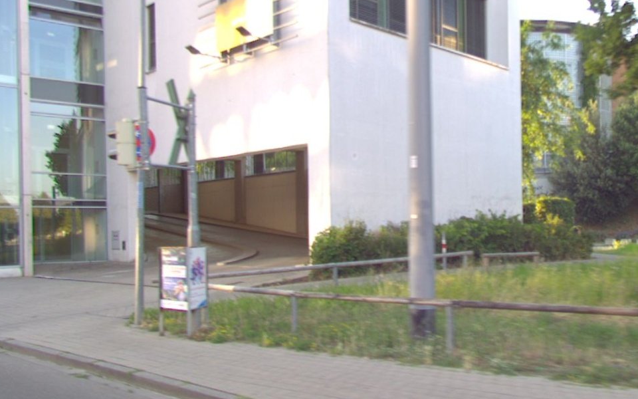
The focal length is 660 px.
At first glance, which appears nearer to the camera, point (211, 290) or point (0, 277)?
point (211, 290)

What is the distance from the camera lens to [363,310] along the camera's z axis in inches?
397

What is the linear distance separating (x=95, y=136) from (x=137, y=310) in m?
17.8

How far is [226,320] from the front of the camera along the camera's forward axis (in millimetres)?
10317

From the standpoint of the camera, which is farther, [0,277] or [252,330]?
[0,277]

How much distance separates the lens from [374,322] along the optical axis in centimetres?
951

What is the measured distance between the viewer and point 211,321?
34.5ft

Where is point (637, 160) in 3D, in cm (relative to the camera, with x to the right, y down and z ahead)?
(2336, -282, 4602)

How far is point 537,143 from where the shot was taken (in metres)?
28.5

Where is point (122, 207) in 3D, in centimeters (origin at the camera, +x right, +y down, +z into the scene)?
(-761, 34, 2785)

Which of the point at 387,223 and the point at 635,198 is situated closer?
the point at 387,223

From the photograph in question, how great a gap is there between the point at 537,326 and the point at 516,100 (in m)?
17.5

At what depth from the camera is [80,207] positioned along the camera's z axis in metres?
28.4

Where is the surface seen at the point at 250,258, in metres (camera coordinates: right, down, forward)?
(-2.41, 2.12, 24.87)

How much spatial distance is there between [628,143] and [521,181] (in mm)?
27266

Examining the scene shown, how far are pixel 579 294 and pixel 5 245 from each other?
23.7 meters

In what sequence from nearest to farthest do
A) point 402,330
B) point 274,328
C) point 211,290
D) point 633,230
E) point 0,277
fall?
point 402,330 → point 274,328 → point 211,290 → point 0,277 → point 633,230

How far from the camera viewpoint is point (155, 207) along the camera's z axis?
152ft

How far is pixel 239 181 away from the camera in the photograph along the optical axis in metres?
37.9

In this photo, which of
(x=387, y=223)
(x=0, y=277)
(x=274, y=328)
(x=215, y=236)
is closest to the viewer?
(x=274, y=328)

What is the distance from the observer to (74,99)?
2851cm

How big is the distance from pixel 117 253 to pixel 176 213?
14.3 metres

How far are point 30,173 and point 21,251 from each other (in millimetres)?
2651
